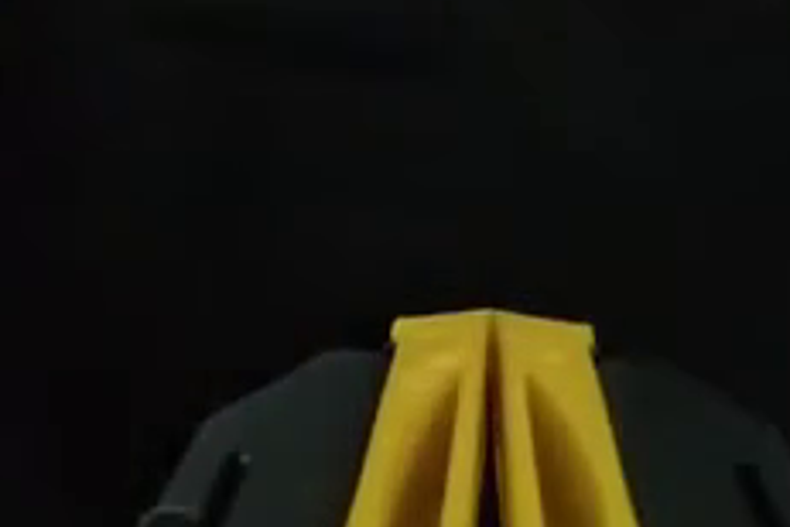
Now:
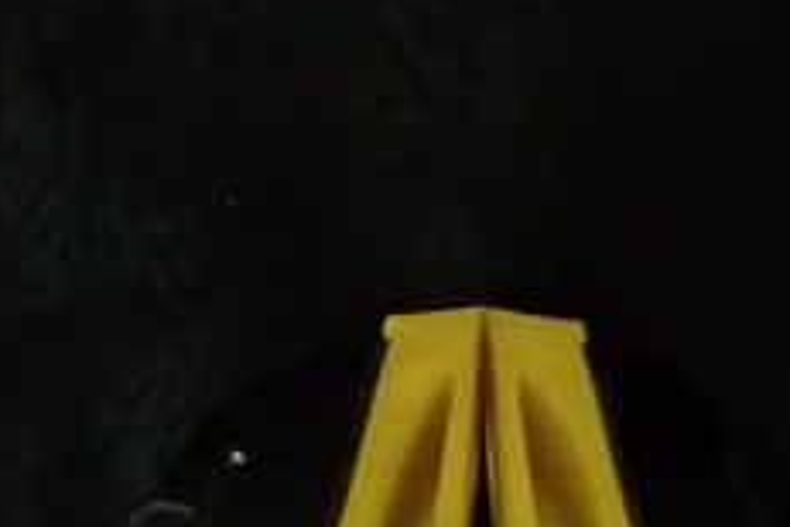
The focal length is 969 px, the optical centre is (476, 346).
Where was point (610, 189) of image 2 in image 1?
out of view
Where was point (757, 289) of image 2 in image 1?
out of view
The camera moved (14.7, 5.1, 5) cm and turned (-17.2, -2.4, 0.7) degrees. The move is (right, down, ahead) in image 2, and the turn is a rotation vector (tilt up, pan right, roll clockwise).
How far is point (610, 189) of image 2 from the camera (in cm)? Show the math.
Match in image 1: out of view, so can't triangulate
Depth by eye ≈ 21.0 cm
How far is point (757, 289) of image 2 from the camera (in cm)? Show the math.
Match in image 1: out of view, so can't triangulate
Depth by eye ≈ 20.4 cm
